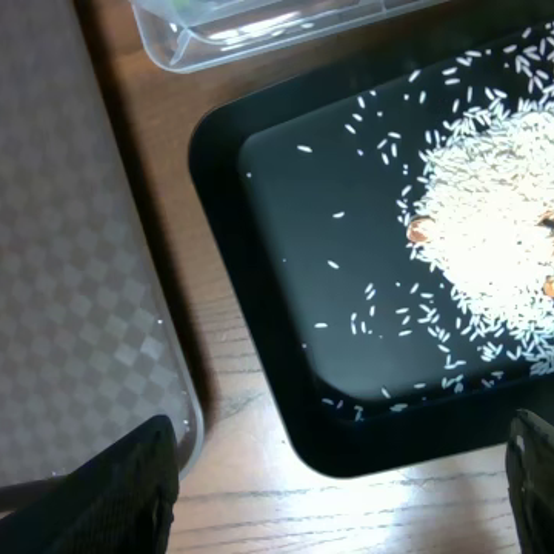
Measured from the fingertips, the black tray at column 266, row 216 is 185 mm away.
